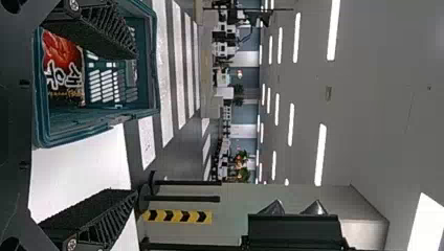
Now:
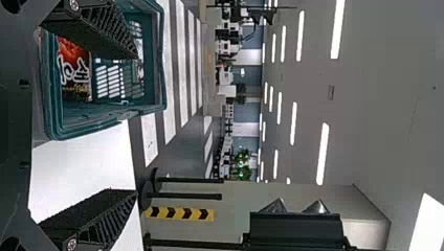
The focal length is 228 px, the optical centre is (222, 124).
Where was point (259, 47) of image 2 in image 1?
[256, 49]
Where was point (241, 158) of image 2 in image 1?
[239, 160]
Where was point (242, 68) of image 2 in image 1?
[239, 70]
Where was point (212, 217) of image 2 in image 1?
[210, 219]
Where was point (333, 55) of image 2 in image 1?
[329, 57]
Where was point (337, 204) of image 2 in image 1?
[335, 205]
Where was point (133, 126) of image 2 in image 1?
[129, 129]
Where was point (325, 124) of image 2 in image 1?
[322, 125]
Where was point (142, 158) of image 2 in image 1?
[140, 161]
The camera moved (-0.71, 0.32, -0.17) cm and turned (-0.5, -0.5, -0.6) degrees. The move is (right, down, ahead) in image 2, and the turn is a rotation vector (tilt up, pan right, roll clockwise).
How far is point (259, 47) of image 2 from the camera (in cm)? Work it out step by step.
In image 1: (256, 49)
Lens distortion: small
Corrected for the turn = (256, 49) rotated by (0.5, 0.5, 0.6) degrees = (259, 47)
Shift in x = 259 - 259 = 0 px, too small to triangulate
Depth by eye ~ 1096.7 cm
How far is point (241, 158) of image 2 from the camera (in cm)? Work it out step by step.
In image 1: (239, 160)
Lens distortion: small
Corrected for the turn = (239, 160) rotated by (0.5, 0.5, 0.6) degrees = (241, 158)
Shift in x = 241 - 241 = 0 px, too small to triangulate
Depth by eye ~ 1079.8 cm
